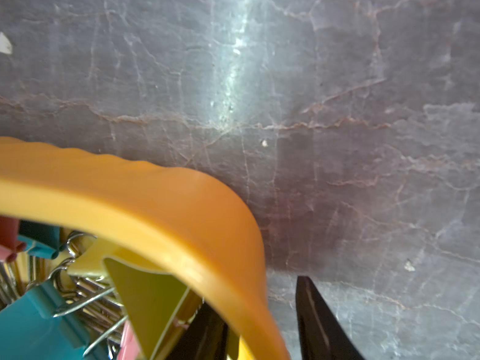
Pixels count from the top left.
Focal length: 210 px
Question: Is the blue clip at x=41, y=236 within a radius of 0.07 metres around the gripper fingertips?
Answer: No

